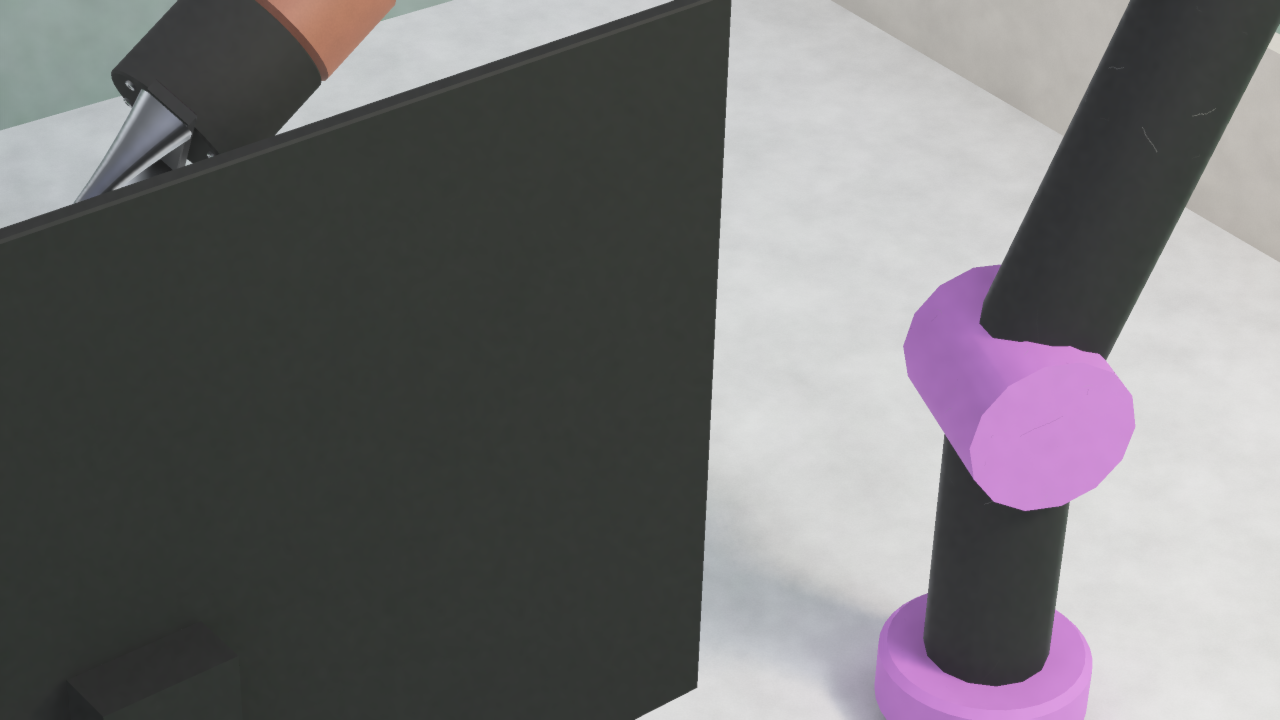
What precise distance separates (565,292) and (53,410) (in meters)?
0.218

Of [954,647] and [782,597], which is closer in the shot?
[954,647]

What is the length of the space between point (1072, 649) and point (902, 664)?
0.087 meters

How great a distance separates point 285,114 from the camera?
3.888 feet

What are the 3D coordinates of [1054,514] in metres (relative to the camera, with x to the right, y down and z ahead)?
(0.196, 0.073, 1.355)

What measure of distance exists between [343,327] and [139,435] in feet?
0.279

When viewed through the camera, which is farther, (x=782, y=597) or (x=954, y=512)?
(x=782, y=597)

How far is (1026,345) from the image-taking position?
1.298 meters

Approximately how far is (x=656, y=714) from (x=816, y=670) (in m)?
0.090

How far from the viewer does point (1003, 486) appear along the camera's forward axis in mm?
1314

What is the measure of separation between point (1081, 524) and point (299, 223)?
705 mm

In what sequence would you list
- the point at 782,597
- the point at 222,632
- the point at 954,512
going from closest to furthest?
the point at 222,632, the point at 954,512, the point at 782,597

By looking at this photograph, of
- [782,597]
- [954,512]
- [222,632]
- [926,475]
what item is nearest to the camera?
[222,632]

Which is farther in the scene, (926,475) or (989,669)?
(926,475)

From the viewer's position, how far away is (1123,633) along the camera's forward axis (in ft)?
4.904

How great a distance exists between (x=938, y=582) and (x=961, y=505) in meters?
0.055

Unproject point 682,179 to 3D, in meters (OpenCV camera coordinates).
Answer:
(0.016, -0.069, 1.099)

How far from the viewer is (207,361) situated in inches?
38.74

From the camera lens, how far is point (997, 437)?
1.298 metres

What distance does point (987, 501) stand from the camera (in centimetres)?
134.3

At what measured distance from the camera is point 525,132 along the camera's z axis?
103.3 cm

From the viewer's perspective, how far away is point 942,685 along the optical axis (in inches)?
55.13

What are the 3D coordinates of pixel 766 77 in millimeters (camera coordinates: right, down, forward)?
(89, -198, 2007)
